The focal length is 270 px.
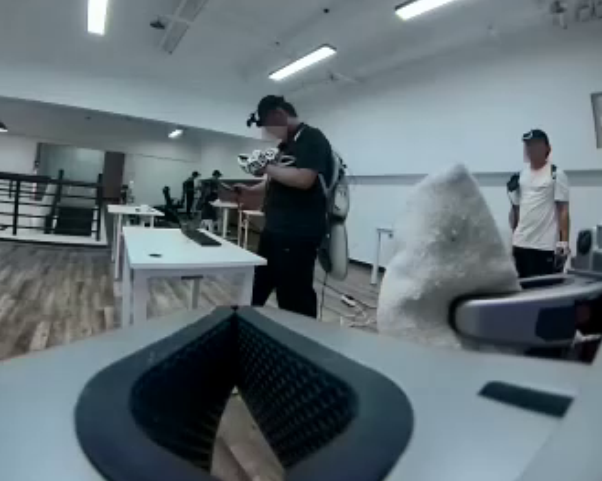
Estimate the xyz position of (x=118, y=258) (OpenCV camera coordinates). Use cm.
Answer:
(-204.1, 29.1, 272.7)

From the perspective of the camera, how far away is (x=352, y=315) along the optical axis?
2689mm

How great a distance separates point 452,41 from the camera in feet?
9.92

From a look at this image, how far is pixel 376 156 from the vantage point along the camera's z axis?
4320 millimetres

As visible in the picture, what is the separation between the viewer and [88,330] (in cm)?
152.7

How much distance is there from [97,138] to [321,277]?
4.82 meters

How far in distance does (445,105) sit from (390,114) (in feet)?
2.84

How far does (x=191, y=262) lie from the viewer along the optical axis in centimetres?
108.1

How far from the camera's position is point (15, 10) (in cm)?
147.9

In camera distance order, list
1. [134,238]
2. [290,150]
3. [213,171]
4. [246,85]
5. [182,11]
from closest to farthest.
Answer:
[134,238]
[290,150]
[182,11]
[246,85]
[213,171]

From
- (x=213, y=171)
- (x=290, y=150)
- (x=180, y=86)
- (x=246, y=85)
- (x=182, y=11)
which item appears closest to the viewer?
(x=290, y=150)

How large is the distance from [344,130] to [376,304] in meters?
3.06

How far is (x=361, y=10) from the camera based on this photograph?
273.7 centimetres

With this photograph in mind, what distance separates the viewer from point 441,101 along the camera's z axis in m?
3.46

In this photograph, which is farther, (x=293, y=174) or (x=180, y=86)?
(x=180, y=86)

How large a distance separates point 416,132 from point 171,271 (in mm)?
3907

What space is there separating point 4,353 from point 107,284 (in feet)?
4.60

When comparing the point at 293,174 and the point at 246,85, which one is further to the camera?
the point at 246,85

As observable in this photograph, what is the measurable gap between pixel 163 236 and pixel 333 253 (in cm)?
102.3

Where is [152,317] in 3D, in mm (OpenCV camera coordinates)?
(-1118, 650, 1973)

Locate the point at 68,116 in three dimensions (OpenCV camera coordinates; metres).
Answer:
(-4.432, -2.275, 3.723)

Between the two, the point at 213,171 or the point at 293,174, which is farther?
the point at 213,171

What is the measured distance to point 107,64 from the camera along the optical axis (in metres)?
2.89
